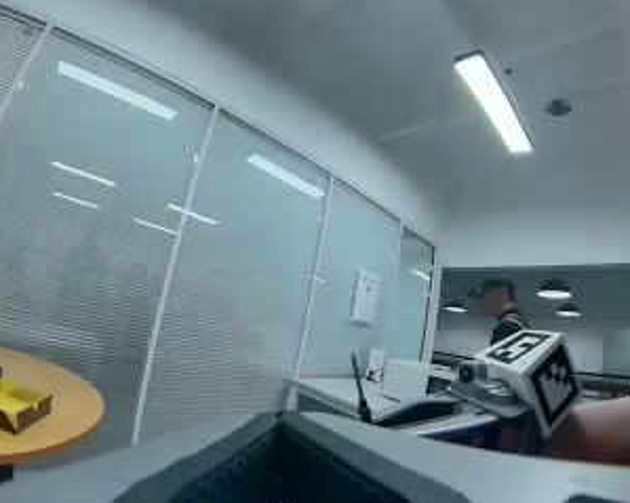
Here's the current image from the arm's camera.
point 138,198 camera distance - 5.1 ft
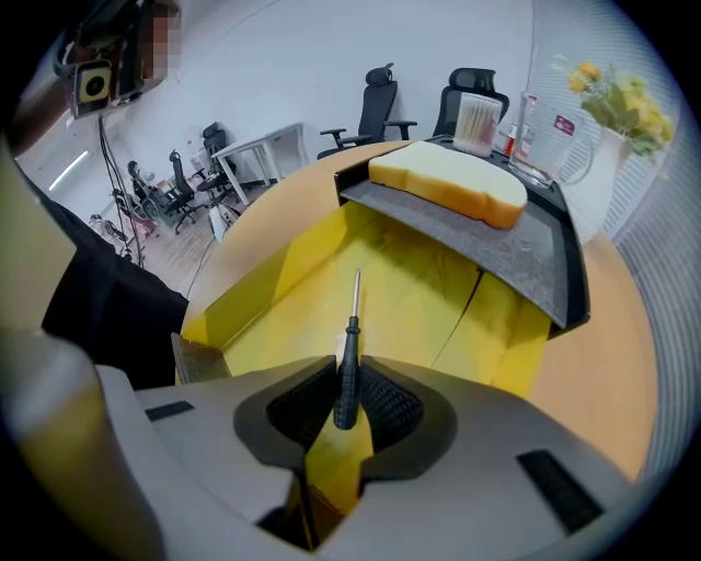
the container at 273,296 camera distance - 0.5 ft
